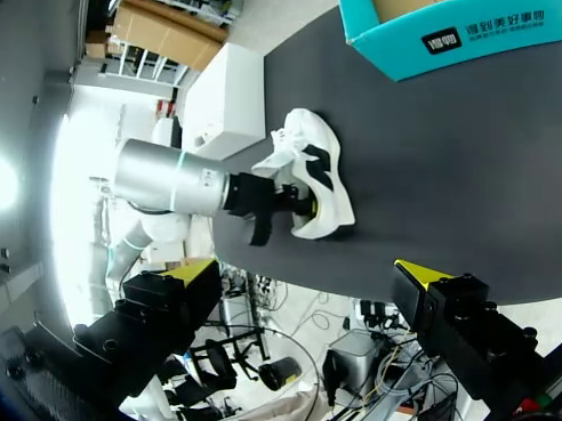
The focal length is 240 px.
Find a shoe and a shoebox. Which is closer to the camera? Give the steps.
Shoe: pixel (307, 150), depth ~ 47.0 cm
Shoebox: pixel (426, 11), depth ~ 22.2 cm
Compare the depths: 22.2 < 47.0
Closer: shoebox
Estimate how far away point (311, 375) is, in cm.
147.3
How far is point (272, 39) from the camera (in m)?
2.14
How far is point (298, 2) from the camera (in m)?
1.91
